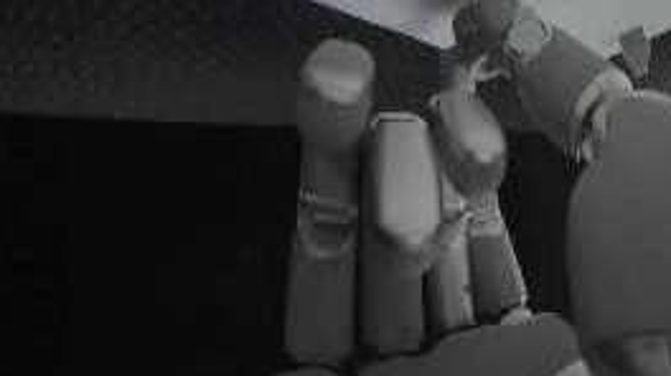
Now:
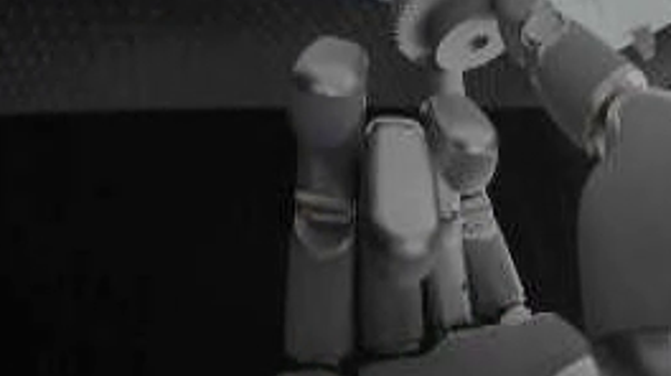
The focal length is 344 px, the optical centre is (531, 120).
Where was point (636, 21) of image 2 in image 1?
[629, 20]
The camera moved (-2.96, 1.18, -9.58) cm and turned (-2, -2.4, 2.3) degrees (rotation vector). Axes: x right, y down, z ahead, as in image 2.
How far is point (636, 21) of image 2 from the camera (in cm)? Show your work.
Same point in image 1: (629, 20)
Lens distortion: too large to triangulate
Depth ≈ 30.4 cm
